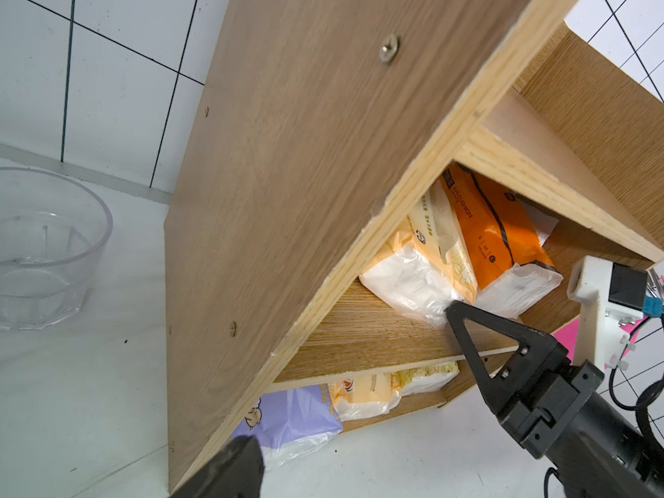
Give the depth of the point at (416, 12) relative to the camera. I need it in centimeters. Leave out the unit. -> 9.5
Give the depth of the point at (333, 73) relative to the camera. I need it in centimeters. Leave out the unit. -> 13.5
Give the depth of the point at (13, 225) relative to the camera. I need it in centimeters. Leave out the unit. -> 29.9
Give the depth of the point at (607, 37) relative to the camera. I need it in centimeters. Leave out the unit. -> 38.1
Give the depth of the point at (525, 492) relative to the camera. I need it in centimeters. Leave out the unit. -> 41.3
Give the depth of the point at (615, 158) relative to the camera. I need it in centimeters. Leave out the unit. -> 28.6
